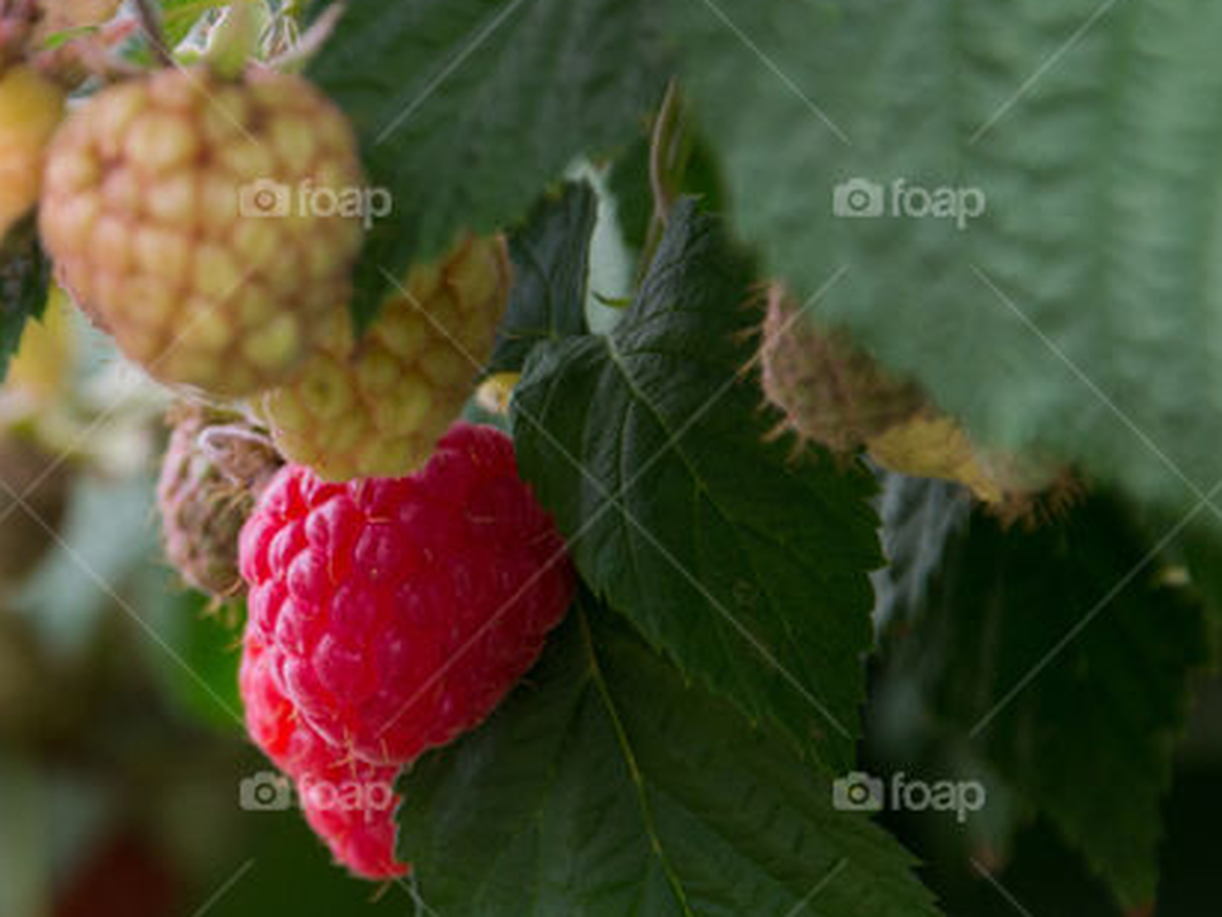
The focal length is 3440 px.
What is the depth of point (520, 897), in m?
0.239
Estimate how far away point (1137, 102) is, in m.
0.171
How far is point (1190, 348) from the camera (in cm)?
16.7
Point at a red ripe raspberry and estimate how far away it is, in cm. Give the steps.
Pixel: (404, 595)
Endpoints: (277, 675), (544, 508)
Apparent span = sqrt((544 - 277)^2 + (675 - 508)^2) = 315 px
Actual span: about 2.2 cm
Distance = focal length * actual span / apparent span = 3440 * 2.2 / 315 = 24.0 cm
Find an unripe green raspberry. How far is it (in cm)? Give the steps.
Pixel: (206, 224)
Endpoints: (111, 87), (304, 360)
Apparent span = sqrt((304 - 111)^2 + (360 - 87)^2) = 334 px
Actual span: about 1.8 cm
Distance = focal length * actual span / apparent span = 3440 * 1.8 / 334 = 18.5 cm
